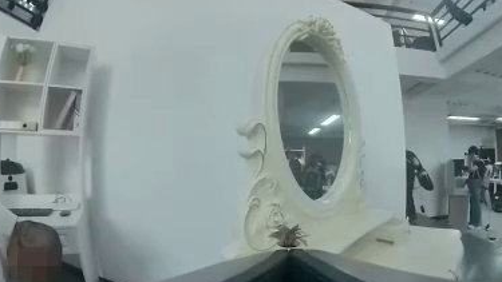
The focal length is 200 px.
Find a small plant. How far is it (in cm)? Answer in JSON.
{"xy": [289, 237], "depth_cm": 43.7}
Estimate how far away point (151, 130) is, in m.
1.277
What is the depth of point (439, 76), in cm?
272.9
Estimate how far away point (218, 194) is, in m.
1.285
